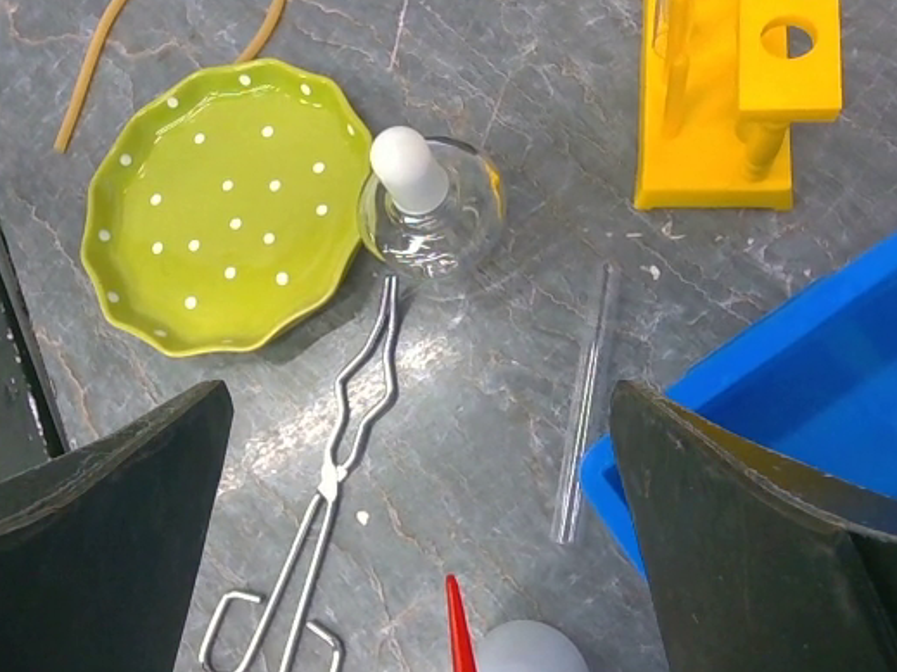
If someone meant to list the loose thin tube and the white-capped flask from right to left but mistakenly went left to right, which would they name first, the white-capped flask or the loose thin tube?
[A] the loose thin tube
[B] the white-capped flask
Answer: [B]
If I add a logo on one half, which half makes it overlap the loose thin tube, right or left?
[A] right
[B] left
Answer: [A]
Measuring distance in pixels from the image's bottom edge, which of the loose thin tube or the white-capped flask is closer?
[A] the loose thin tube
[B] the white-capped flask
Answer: [A]
